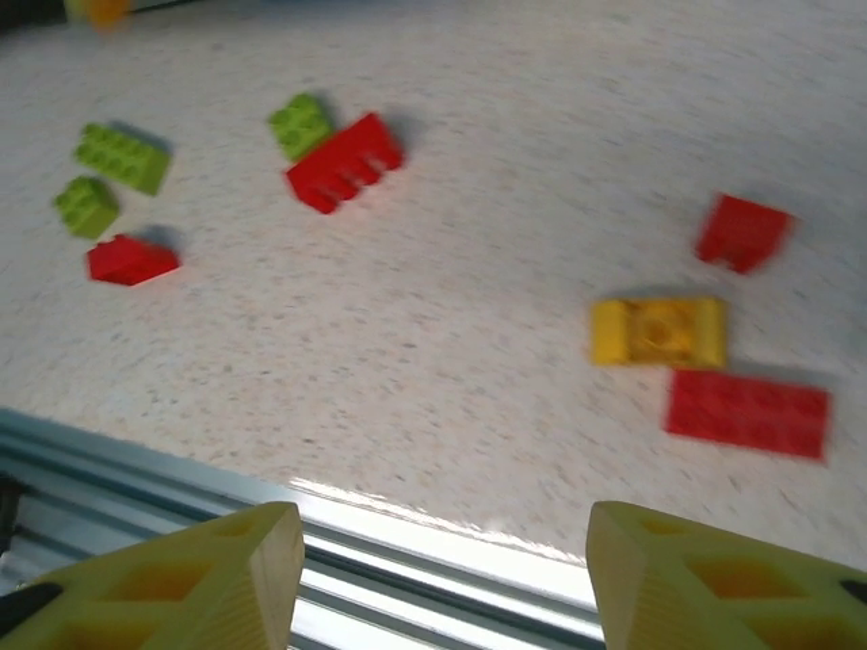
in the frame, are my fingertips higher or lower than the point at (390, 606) higher
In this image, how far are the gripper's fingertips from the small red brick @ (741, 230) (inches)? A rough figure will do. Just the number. 8
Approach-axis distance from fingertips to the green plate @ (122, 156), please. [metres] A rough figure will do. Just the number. 0.30
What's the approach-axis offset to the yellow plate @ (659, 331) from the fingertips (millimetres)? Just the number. 152
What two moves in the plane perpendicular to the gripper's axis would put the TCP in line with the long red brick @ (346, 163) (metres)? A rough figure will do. left: 0.05, up: 0.03
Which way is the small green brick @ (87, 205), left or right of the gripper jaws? left
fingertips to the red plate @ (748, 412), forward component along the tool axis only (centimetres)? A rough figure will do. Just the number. 12
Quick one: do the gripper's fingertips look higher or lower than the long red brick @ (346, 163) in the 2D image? lower
